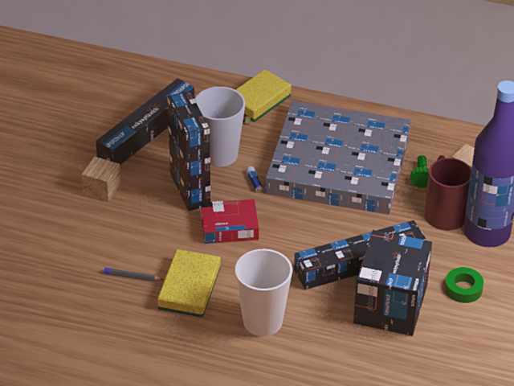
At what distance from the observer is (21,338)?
2.56 meters

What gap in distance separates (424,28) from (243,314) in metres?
2.04

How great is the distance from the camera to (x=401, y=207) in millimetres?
2771

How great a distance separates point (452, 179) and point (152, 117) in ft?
1.69

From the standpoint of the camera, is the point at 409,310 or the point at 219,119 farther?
the point at 219,119

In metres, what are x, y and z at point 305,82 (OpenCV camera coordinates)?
(0.123, -0.279, 4.285)

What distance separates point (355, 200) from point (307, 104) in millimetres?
229

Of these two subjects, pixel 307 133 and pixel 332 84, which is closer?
pixel 307 133

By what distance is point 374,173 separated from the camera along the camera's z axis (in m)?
2.77

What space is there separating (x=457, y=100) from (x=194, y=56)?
68.1 cm

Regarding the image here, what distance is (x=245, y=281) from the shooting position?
8.378 feet

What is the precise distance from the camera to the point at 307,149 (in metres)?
2.81

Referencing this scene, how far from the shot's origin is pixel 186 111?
2679 mm

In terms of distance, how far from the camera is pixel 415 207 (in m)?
2.77

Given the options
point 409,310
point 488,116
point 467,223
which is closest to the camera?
point 409,310

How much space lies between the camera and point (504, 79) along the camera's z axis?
4.30 meters

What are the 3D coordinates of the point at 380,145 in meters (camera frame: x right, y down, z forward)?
(0.205, -0.080, 2.824)
